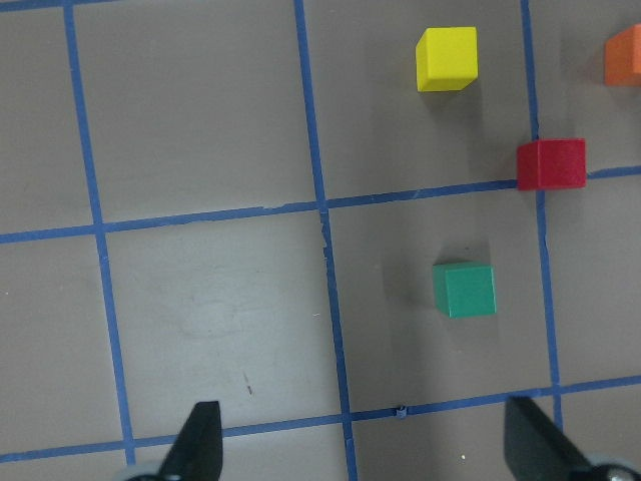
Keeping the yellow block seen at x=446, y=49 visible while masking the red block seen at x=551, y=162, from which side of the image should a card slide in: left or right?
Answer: right
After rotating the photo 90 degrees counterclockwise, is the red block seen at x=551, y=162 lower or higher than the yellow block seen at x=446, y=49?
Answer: higher
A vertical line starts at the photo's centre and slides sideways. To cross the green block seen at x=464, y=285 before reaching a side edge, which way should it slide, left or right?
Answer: right
